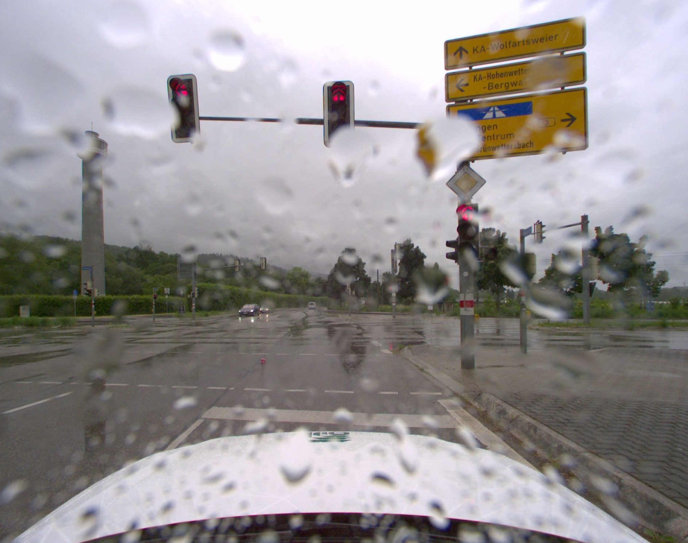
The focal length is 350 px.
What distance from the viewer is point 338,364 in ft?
26.8

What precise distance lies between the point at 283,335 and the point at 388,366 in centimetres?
850

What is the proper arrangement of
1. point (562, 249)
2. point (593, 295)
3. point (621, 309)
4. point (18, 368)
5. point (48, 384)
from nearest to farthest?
1. point (48, 384)
2. point (18, 368)
3. point (593, 295)
4. point (621, 309)
5. point (562, 249)

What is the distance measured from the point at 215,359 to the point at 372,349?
14.7 ft

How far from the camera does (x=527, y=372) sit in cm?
725

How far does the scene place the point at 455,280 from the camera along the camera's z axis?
313 inches

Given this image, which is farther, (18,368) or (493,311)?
(493,311)

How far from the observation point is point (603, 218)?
7.80 meters

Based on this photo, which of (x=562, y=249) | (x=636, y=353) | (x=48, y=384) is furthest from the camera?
(x=562, y=249)

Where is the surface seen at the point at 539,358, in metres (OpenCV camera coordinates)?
(4.80, 2.16, 9.10)

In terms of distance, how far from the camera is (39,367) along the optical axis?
7840mm

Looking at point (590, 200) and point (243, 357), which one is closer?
point (590, 200)

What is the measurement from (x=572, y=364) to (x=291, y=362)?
6360 millimetres

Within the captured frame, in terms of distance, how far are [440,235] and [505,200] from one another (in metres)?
1.45

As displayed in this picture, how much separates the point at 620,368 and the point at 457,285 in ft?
12.5

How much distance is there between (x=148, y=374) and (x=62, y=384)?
1483mm

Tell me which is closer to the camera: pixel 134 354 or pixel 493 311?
pixel 134 354

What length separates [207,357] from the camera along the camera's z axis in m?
9.37

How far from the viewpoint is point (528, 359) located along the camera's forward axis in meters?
8.87

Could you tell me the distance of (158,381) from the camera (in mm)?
6267

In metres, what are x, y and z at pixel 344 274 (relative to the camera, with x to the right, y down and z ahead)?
(-0.15, 0.58, 52.87)

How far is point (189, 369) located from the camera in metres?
7.79

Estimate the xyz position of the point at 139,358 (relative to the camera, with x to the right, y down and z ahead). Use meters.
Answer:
(-5.54, 2.33, 9.03)
